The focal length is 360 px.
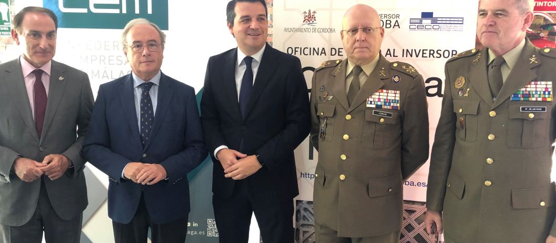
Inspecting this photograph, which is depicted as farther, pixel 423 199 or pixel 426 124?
pixel 423 199

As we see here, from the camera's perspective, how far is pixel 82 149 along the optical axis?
229 cm

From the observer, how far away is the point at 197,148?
225cm

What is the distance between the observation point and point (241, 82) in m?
2.30

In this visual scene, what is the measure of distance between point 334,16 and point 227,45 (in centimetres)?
90

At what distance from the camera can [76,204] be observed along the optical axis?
7.53 ft

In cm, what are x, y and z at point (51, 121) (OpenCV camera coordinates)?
(-140, 0, 222)

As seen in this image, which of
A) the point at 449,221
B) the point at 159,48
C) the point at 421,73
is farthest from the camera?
the point at 421,73

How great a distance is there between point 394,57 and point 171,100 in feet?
5.60

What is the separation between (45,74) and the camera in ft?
7.54

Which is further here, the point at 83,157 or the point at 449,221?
the point at 83,157

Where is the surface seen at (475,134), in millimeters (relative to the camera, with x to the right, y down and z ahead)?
(971, 66, 1770)

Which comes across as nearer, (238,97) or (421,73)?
(238,97)

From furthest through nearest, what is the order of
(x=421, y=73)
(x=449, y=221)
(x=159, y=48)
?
(x=421, y=73) → (x=159, y=48) → (x=449, y=221)

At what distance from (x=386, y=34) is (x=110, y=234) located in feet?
9.84

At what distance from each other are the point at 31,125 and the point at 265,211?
1518 mm

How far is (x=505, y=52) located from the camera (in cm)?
175

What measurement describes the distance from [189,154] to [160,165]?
18 cm

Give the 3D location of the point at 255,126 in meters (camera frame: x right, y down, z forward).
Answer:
(-0.14, 0.03, 2.22)

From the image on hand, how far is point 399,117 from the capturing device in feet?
6.53

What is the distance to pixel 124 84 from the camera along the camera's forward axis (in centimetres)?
224

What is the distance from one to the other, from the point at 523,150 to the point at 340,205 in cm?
92

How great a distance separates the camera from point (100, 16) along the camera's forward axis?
3.13 m
